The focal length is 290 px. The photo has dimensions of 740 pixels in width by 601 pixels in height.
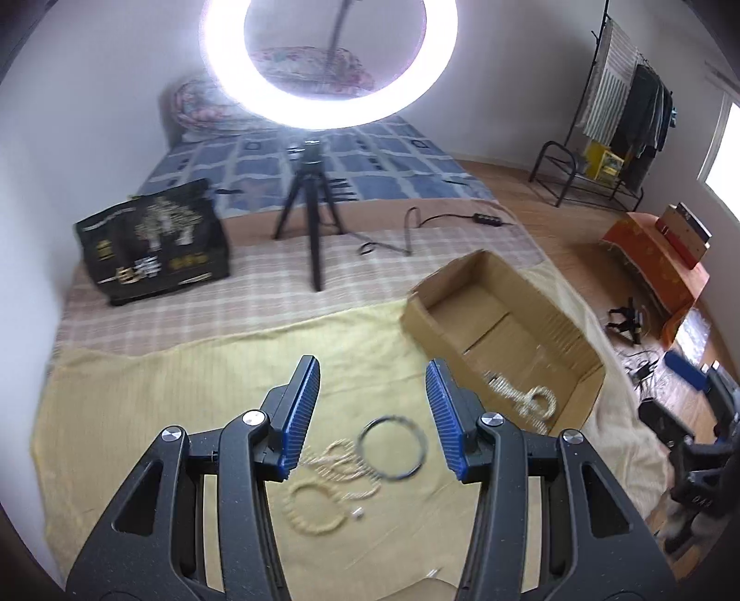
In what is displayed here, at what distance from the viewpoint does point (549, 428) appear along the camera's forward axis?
0.277 m

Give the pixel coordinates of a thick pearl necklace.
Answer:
(523, 398)

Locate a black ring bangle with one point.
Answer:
[393,447]

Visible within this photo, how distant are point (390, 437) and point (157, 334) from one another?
324 mm

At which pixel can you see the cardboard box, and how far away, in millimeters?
(574,342), 325 millimeters

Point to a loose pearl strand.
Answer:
(324, 490)

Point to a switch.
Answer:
(486, 218)

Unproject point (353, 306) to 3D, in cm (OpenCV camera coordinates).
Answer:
(-2.3, 1.9, 37.7)

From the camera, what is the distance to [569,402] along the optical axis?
30.1 cm

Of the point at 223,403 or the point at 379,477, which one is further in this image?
the point at 223,403

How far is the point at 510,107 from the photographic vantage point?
4.769 ft

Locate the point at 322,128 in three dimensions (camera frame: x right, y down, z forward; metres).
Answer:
(-0.057, -0.189, 0.287)

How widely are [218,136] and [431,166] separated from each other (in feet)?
2.488

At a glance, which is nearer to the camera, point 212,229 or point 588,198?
point 212,229

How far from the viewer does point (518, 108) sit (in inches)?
57.46

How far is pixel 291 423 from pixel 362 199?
22.55 inches

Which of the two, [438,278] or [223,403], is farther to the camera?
[438,278]

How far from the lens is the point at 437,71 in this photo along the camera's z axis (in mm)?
245

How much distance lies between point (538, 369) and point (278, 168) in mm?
716

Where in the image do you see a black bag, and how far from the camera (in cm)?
[153,241], 30.0 cm

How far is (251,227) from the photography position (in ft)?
1.535

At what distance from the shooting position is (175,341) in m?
0.301

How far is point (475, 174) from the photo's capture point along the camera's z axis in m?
1.598
